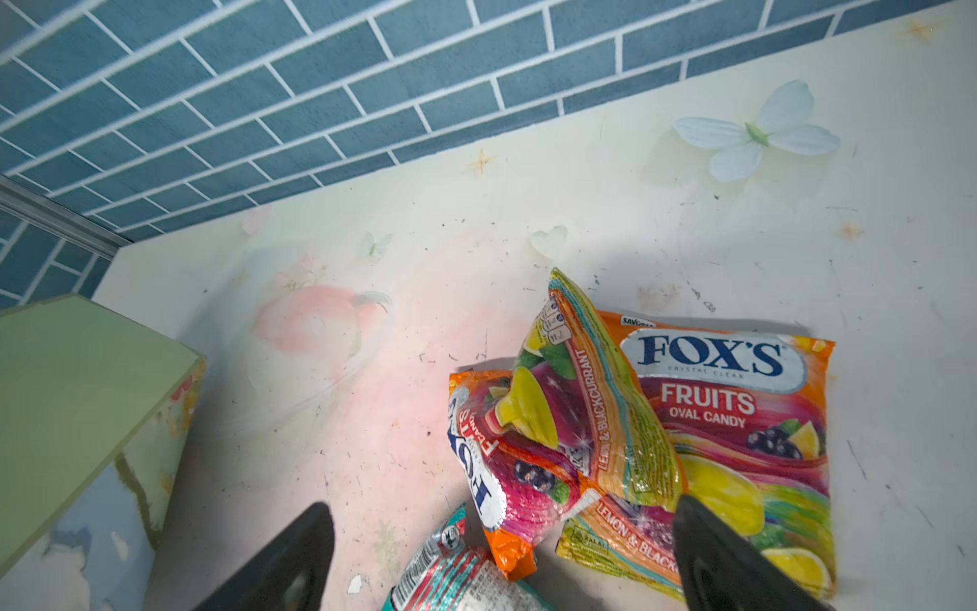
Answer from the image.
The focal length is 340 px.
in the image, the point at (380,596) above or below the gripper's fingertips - below
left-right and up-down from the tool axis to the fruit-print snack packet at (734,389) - right 133 mm, down 30 mm
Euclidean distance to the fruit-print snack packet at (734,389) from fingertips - 163 mm
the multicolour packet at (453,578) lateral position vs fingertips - left 23 mm
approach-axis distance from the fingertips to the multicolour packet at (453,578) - 47 mm
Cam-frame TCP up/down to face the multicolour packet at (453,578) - down
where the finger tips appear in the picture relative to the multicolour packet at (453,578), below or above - above
